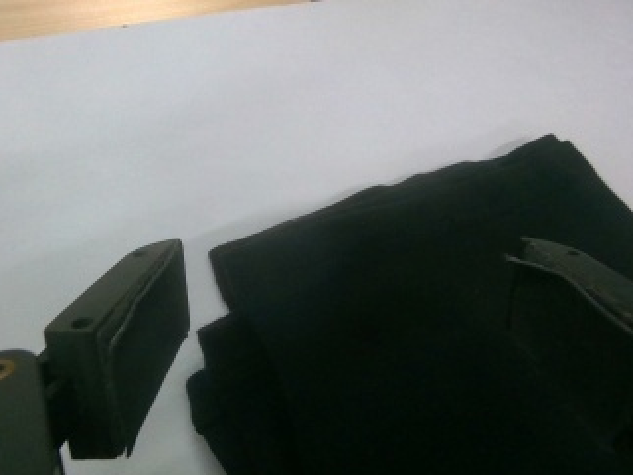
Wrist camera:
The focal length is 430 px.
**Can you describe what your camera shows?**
A folded black cloth lies on a white surface, with the two dark jaws of my gripper open at the left and right and a strip of light wood at the top left.

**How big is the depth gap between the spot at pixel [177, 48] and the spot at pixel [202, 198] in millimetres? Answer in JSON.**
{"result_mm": 37}

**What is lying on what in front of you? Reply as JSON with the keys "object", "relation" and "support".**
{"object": "folded black cloth", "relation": "on", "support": "white surface"}

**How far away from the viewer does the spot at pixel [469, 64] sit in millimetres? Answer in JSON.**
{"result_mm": 257}

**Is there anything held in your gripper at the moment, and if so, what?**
Nothing appears to be held; the jaws are open.

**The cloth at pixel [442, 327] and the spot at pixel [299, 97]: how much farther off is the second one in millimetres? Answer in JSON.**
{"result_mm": 50}

